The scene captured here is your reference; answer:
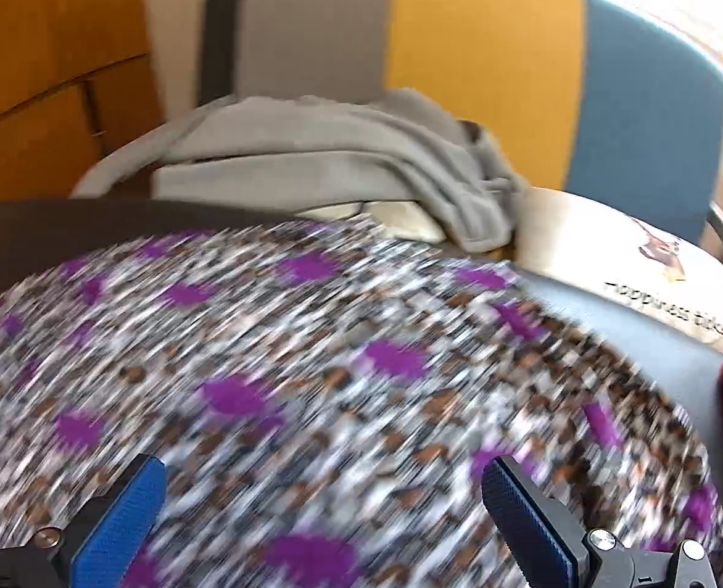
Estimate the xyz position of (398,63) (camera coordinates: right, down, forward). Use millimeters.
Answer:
(83, -449, 639)

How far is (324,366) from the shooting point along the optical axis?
20.5cm

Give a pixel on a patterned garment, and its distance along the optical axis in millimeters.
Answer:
(324, 382), 197 millimeters

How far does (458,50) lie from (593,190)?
37.1 cm

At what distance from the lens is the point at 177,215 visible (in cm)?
33.8

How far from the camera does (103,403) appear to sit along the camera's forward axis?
0.565 feet

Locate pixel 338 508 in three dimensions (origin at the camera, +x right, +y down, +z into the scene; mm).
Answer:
(-8, 92, 145)

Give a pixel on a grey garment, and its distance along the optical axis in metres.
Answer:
[337,160], 0.527 metres

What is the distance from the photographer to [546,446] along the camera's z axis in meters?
0.174

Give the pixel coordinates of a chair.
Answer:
[479,49]

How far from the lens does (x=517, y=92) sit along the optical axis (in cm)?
60.1

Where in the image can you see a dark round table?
(16,227)

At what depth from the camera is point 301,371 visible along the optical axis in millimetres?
202

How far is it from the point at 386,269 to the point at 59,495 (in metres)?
0.253

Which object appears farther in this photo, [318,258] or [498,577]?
[318,258]

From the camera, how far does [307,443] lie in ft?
0.554

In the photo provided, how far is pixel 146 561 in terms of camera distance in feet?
0.371

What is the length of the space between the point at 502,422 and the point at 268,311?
155mm

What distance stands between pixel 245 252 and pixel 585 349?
258mm

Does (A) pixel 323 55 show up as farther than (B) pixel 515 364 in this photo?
Yes

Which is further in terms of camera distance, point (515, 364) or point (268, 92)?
point (268, 92)
